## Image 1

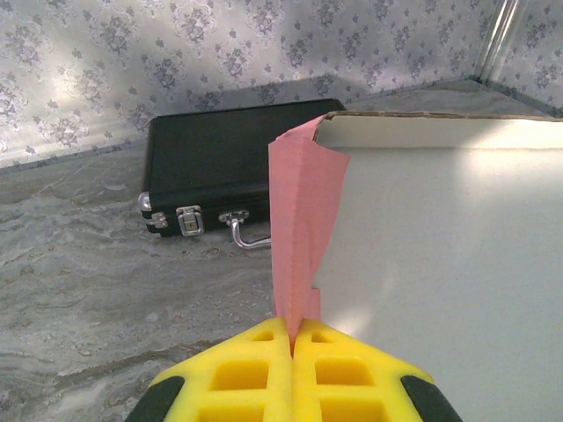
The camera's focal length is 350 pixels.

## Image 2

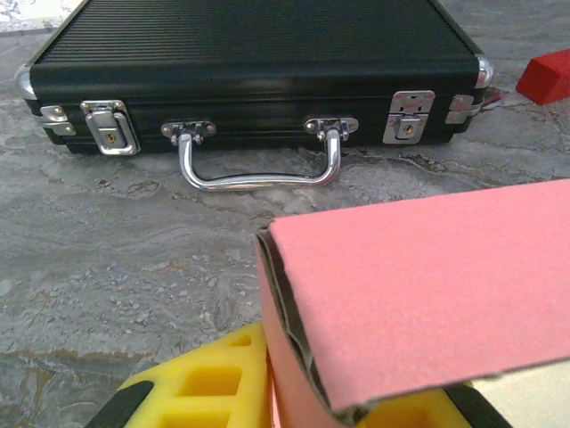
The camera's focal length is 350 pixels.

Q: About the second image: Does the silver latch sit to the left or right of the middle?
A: right
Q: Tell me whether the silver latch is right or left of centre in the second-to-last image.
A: left
